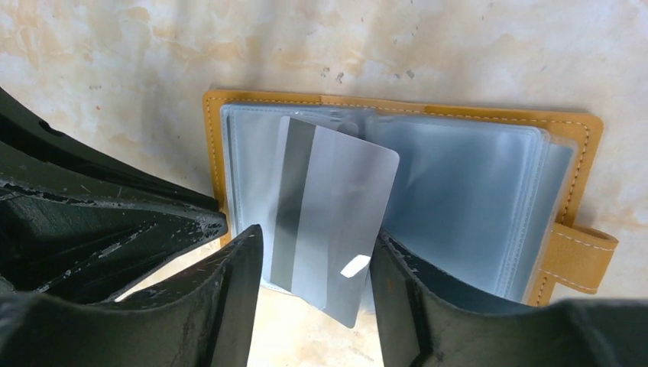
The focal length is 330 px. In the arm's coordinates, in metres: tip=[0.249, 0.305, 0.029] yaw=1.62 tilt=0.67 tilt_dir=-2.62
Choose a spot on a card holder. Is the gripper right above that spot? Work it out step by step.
Card holder: pixel (579, 126)
Spot straight below the gripper: (315, 231)
Gap right in the picture ≈ 0.096 m
Gap up in the picture ≈ 0.049 m
Picture right, in the arm's axes = (cos(yaw), sin(yaw)) = (cos(1.62), sin(1.62)) = (-0.049, 0.999)
Picture up, in the arm's axes = (-sin(yaw), cos(yaw)) = (-0.999, -0.049)
Move = gap right × picture right + gap up × picture up = 0.096 × (-0.049, 0.999) + 0.049 × (-0.999, -0.049) = (-0.054, 0.094) m
Goal = tip + move = (0.249, 0.305) + (-0.054, 0.094) = (0.195, 0.399) m
Distance to move = √((-0.054)² + 0.094²) = 0.108 m
Lined up (within 0.02 m)? 0.108 ≥ 0.02, so no
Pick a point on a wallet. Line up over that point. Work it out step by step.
Wallet: pixel (500, 185)
Spot straight below the gripper: (315, 231)
Gap right in the picture ≈ 0.072 m
Gap up in the picture ≈ 0.026 m
Picture right, in the arm's axes = (cos(yaw), sin(yaw)) = (cos(1.62), sin(1.62)) = (-0.049, 0.999)
Picture up, in the arm's axes = (-sin(yaw), cos(yaw)) = (-0.999, -0.049)
Move = gap right × picture right + gap up × picture up = 0.072 × (-0.049, 0.999) + 0.026 × (-0.999, -0.049) = (-0.030, 0.071) m
Goal = tip + move = (0.249, 0.305) + (-0.030, 0.071) = (0.219, 0.376) m
Distance to move = √((-0.030)² + 0.071²) = 0.077 m
Lined up before moving (within 0.02 m)? 0.077 ≥ 0.02, so no
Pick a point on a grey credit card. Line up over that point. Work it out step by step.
Grey credit card: pixel (336, 170)
Spot straight below the gripper: (315, 231)
Gap right in the picture ≈ 0.012 m
Gap up in the picture ≈ 0.030 m
Picture right, in the arm's axes = (cos(yaw), sin(yaw)) = (cos(1.62), sin(1.62)) = (-0.049, 0.999)
Picture up, in the arm's axes = (-sin(yaw), cos(yaw)) = (-0.999, -0.049)
Move = gap right × picture right + gap up × picture up = 0.012 × (-0.049, 0.999) + 0.030 × (-0.999, -0.049) = (-0.031, 0.011) m
Goal = tip + move = (0.249, 0.305) + (-0.031, 0.011) = (0.218, 0.316) m
Distance to move = √((-0.031)² + 0.011²) = 0.033 m
Lined up before moving (within 0.02 m)? 0.033 ≥ 0.02, so no
